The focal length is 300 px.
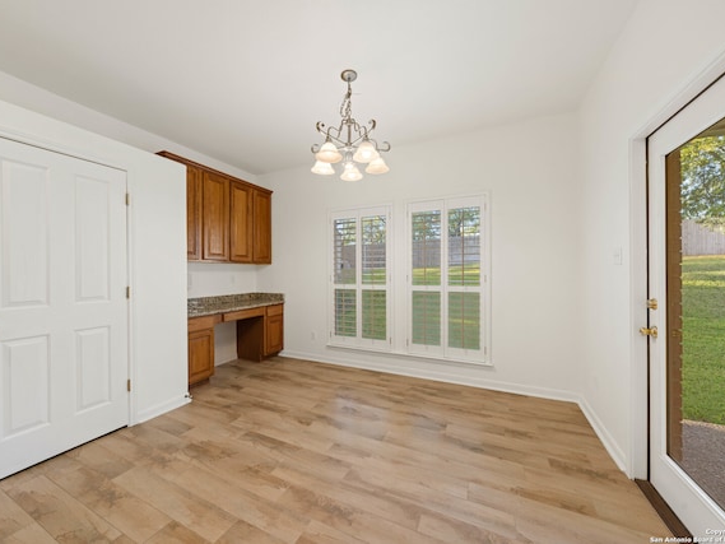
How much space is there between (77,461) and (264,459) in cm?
126

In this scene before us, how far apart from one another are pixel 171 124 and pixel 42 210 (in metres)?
1.62

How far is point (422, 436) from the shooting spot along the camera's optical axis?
2363 millimetres

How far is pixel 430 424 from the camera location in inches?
100

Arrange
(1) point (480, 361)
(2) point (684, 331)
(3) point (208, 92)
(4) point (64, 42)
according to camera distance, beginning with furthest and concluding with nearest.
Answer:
(1) point (480, 361) > (3) point (208, 92) > (4) point (64, 42) > (2) point (684, 331)

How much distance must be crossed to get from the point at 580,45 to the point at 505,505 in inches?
115

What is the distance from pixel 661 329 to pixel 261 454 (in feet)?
8.43

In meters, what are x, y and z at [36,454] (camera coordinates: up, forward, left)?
(-1.21, 1.91, 2.16)

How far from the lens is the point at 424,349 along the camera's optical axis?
143 inches

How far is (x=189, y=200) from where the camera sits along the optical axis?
325 centimetres

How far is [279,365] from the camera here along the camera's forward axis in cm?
407

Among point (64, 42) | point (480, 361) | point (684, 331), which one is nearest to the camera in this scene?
point (684, 331)

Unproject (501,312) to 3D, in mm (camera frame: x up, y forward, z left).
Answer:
(-439, 3292, -1481)

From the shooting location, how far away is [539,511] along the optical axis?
1.63 m

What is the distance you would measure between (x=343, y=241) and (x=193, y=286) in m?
2.01

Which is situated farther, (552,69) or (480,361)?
(480,361)

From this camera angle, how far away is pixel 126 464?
1944 millimetres

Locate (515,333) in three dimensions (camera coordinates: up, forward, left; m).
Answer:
(-0.65, 3.25, -1.61)

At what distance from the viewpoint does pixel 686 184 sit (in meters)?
1.57

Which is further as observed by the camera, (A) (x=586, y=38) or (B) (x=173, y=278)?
(B) (x=173, y=278)

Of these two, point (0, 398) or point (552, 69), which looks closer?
point (0, 398)

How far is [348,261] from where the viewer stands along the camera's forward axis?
161 inches

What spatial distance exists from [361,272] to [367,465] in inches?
93.5
